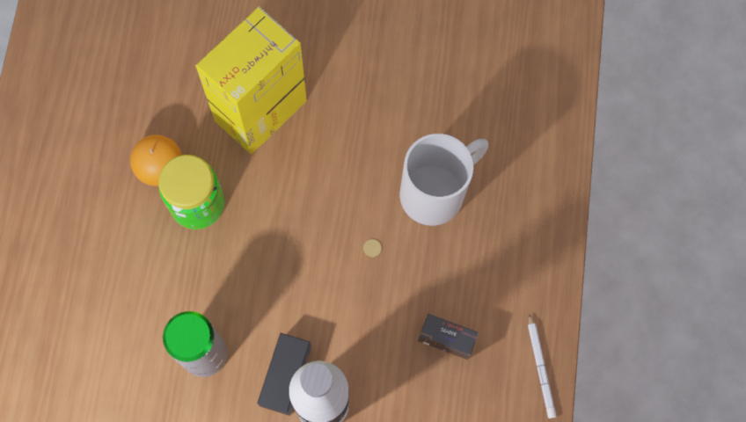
Width-wise, the box @ x=448, y=337 comes in at 0.03 m.
The real-world width of the jar @ x=191, y=192 is close to 0.06 m.
The actual length of the box @ x=448, y=337 is close to 0.06 m.
The distance between the lens and the mug @ x=437, y=177 is 1.31 m.
